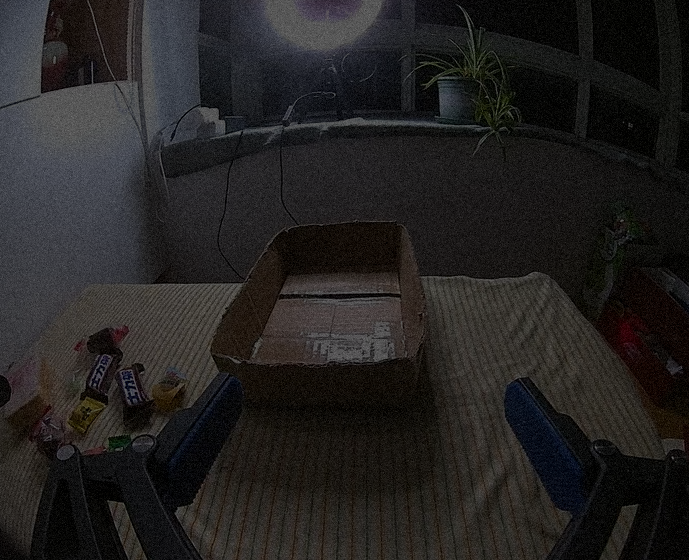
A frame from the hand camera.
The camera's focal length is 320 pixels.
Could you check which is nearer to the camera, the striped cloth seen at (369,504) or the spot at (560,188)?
The closer one is the striped cloth seen at (369,504).

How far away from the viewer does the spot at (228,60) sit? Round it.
About 42 inches.

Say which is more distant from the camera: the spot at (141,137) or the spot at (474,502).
My answer is the spot at (141,137).

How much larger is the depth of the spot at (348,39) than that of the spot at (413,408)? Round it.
The gap is 14 inches.

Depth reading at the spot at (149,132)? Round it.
The spot at (149,132) sits about 25 inches away.

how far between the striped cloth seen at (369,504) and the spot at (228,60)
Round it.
Looks like 60 inches.

